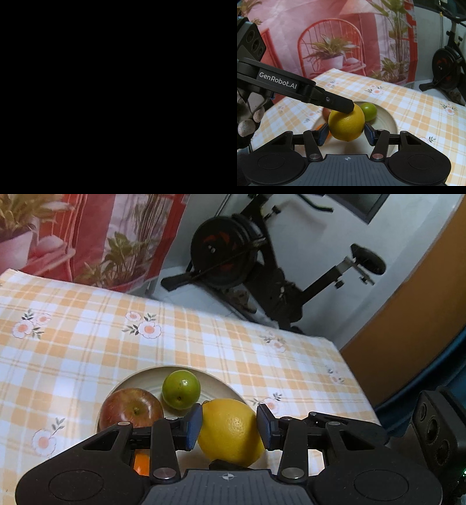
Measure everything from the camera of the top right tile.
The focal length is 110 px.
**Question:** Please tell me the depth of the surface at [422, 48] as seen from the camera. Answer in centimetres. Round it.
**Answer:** 94 cm

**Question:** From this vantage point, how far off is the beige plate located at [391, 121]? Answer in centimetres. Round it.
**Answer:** 22 cm

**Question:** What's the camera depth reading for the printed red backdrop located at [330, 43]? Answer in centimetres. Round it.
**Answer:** 57 cm

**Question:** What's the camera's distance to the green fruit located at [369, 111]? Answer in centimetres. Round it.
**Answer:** 24 cm

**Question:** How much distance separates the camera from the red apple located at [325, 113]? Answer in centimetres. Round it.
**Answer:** 24 cm

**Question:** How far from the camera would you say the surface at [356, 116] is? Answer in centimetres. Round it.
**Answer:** 13 cm

